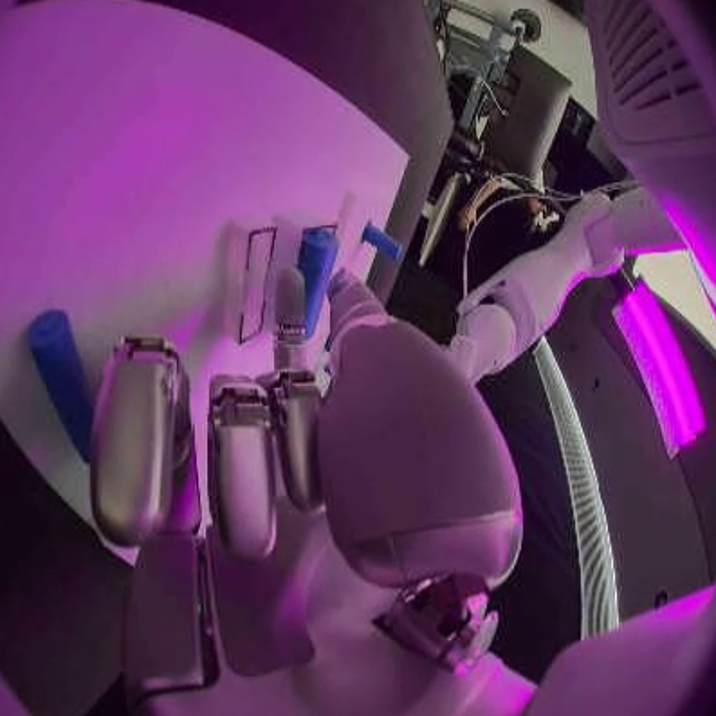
1. the spot at 116,293 vs the spot at 309,87, which is further away
the spot at 309,87
2. I want to know how far the spot at 314,280 is from the spot at 314,285. [mm]
3 mm
3. please estimate depth for the spot at 468,118
[mm]
894 mm
4. Estimate the distance that separates the spot at 226,291 and the spot at 309,87. [mm]
97 mm
5. Please verify whether the lens is less than 110 mm from the spot at 314,280. Yes or no?
no
6. Depth comparison between the spot at 536,327 and the spot at 314,285: which is farther?
the spot at 536,327
